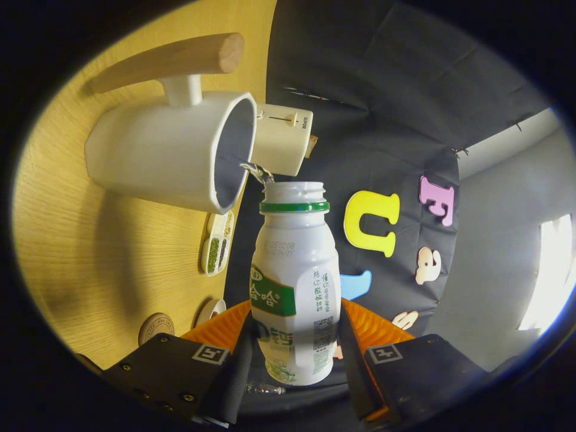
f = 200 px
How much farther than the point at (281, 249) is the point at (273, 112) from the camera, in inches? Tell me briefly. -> 15.7 inches more distance.
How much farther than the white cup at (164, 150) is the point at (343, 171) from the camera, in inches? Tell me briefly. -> 34.3 inches more distance.
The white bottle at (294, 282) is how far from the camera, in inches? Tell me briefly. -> Depth: 3.7 inches.
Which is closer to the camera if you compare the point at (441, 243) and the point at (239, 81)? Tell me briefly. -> Closer: the point at (239, 81)
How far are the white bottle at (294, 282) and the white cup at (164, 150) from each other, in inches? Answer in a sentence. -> My estimate is 4.4 inches.
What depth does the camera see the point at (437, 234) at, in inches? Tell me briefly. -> Maybe 38.9 inches.
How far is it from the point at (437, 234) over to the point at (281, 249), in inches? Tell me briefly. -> Somewhere around 51.6 inches.
